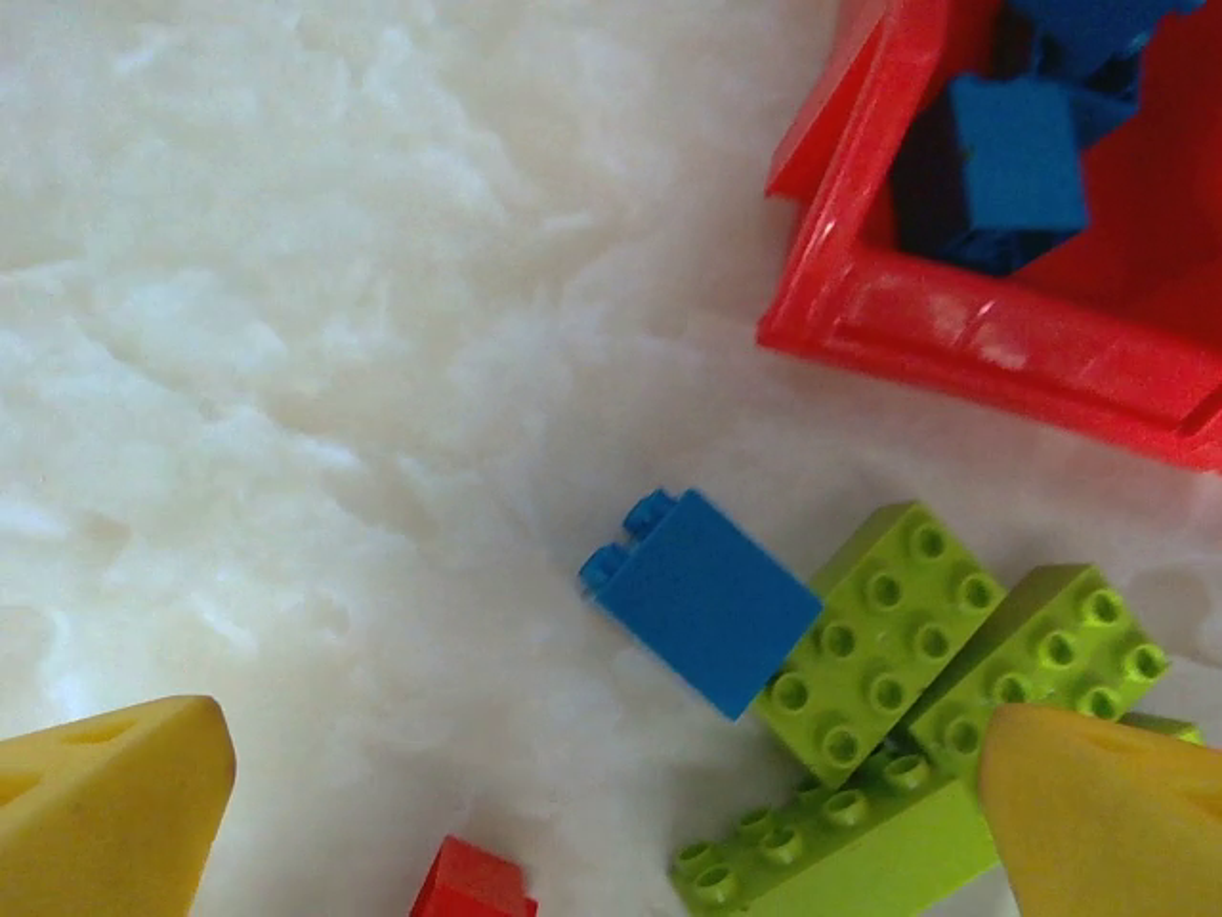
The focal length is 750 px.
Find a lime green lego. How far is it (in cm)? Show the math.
Location: (905, 593)
Edge pixels: (779, 737), (954, 537)
Size in the image = √((954 − 779)² + (737 − 537)²) = 266 px
Real size ≈ 6.2 cm
Depth = focal length × real size ÷ size in the image = 750 × 6.2 ÷ 266 = 17.5 cm
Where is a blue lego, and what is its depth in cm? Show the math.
Location: (694, 587)
Edge pixels: (622, 526), (780, 664)
Size in the image = √((780 − 622)² + (664 − 526)²) = 210 px
Real size ≈ 4.7 cm
Depth = focal length × real size ÷ size in the image = 750 × 4.7 ÷ 210 = 16.8 cm
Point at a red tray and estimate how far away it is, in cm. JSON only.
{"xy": [1096, 342], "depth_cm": 16.6}
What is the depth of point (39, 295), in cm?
18.0
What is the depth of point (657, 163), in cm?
20.6
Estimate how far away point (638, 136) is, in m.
0.21
